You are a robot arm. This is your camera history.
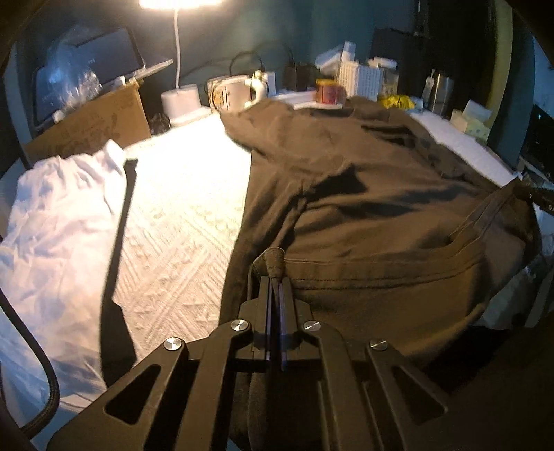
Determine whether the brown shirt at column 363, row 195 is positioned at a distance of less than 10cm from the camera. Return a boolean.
False
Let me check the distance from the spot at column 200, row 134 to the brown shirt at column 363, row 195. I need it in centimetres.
I get 29.1cm.
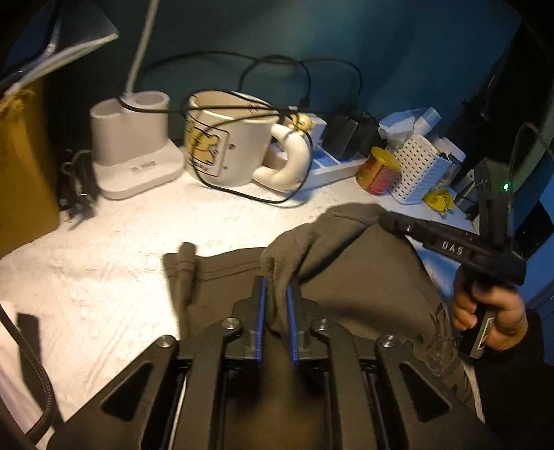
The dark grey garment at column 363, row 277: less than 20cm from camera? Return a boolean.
True
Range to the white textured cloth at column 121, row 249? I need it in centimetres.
Looks like 13.4cm.
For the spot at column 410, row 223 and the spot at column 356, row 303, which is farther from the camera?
The spot at column 410, row 223 is deeper.
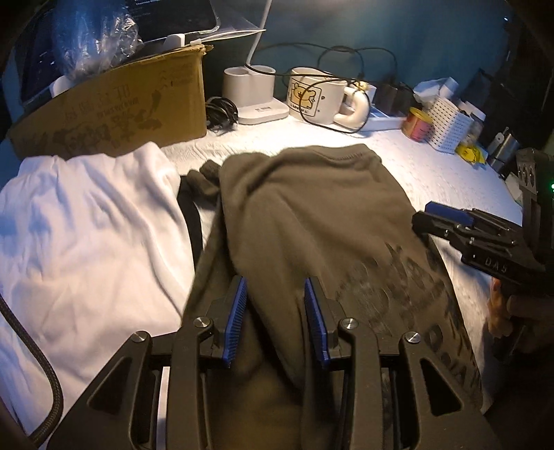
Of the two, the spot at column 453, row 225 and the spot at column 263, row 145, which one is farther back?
The spot at column 263, row 145 is further.
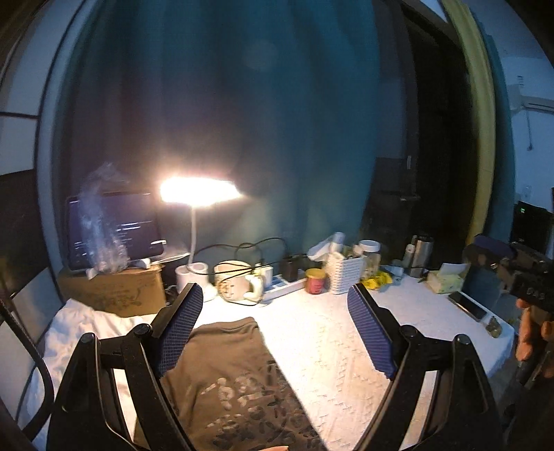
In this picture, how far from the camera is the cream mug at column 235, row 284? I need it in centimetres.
I'd say 50.1cm.
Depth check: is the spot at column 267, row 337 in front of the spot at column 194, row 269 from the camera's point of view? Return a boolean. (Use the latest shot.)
True
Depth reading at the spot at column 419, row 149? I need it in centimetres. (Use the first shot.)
It's about 26.3cm away.
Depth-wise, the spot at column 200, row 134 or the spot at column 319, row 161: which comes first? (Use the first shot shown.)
Closer: the spot at column 319, row 161
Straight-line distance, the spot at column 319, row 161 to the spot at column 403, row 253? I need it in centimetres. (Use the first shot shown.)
That's roughly 14.9cm.
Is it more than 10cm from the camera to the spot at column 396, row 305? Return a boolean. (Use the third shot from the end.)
True
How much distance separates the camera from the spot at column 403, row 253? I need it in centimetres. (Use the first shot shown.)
Roughly 15.4cm.
